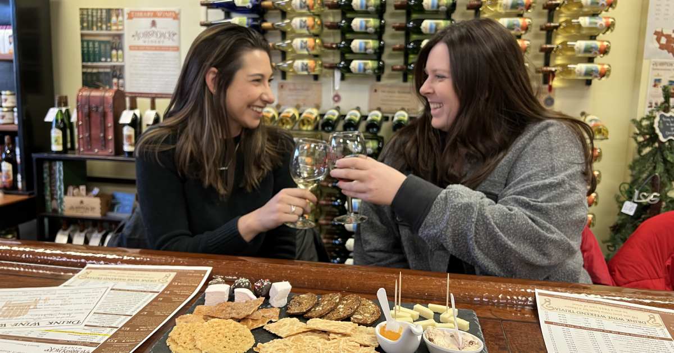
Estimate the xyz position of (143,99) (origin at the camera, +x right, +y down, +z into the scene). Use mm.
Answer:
(-1613, -644, 4168)

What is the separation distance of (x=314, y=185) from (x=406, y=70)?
2.24 m

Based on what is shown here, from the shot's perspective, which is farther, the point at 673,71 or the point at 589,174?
the point at 673,71

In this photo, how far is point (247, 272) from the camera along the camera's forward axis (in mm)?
1117

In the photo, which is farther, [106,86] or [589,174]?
[106,86]

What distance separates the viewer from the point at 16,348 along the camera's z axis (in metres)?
0.77

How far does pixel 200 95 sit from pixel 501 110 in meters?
1.08

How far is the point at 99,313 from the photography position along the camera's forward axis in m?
0.90

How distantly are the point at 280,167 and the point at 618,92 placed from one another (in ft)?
8.91

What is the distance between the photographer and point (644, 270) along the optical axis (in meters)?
1.76

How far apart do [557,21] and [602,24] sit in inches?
13.3

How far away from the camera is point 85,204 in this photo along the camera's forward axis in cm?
384

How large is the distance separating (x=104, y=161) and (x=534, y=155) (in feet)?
11.4

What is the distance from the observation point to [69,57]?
4.20 meters

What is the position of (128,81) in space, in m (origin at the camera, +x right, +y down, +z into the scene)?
(-1.73, -0.78, 4.14)

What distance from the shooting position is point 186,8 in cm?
400

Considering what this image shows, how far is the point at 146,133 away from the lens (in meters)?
1.84

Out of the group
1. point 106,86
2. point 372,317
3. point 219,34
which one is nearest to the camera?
point 372,317

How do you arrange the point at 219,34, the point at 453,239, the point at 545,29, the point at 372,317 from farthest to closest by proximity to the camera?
the point at 545,29
the point at 219,34
the point at 453,239
the point at 372,317

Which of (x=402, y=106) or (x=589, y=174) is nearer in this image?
(x=589, y=174)

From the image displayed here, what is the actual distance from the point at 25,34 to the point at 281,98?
1960 mm

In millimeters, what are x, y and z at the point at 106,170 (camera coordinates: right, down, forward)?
(-1946, -50, 4219)

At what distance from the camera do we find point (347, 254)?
354 centimetres
